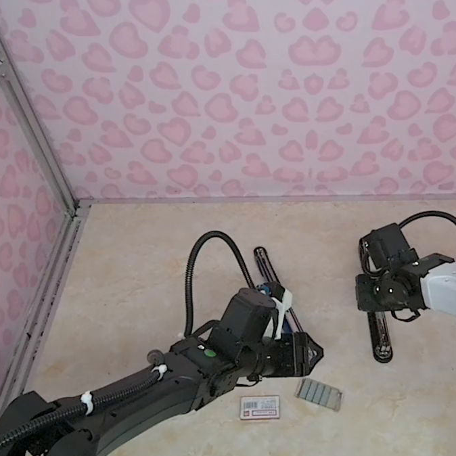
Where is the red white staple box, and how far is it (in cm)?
(252, 407), 88.8 cm
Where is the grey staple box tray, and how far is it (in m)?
(319, 393), 0.918 m
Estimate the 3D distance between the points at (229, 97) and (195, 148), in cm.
15.3
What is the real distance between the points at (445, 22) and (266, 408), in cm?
77.7
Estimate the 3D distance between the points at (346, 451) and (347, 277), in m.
0.36
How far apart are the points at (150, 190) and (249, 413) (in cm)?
61.5
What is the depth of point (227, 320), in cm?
67.7
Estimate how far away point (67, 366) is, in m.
0.96
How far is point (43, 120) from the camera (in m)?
1.08
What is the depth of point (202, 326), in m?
0.69
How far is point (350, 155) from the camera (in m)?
1.17
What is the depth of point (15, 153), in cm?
104.1
